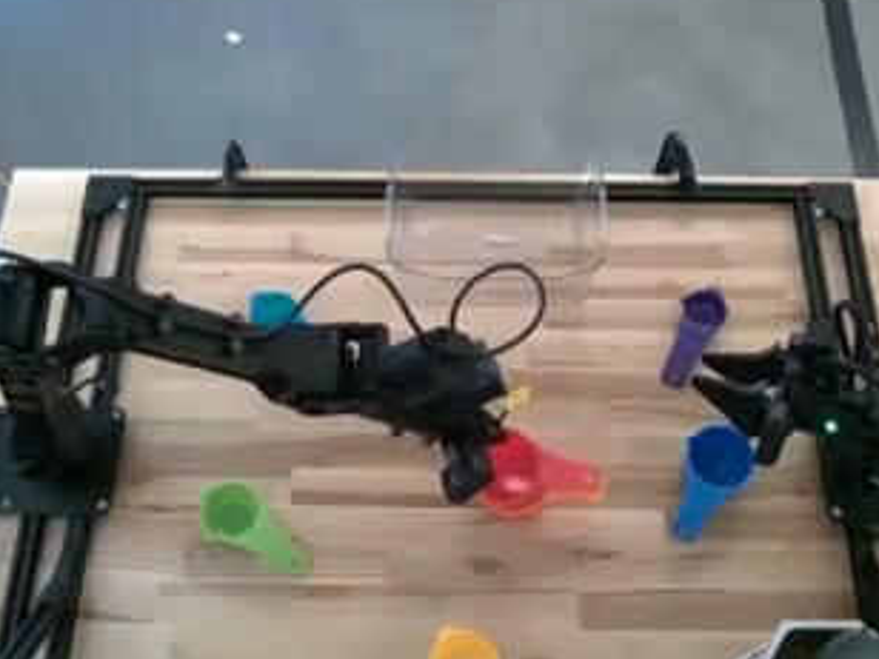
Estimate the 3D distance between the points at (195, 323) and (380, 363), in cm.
16.7
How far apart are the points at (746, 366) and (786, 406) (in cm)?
11.0
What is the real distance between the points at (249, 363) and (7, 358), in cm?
18.1
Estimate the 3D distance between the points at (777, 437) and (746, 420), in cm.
6.4
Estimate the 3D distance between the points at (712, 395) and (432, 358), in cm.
29.7
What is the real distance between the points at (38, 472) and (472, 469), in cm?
45.1
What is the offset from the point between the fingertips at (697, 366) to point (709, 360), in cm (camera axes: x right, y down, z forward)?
1.6, -0.5, 1.7
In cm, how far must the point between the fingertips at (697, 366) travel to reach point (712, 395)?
4.0
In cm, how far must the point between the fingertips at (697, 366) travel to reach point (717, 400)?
4.6
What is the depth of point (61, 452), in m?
0.905
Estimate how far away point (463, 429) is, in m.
0.904
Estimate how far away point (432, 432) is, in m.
0.893
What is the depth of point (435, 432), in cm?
89.4
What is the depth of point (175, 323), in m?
0.720
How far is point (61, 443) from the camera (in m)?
0.901
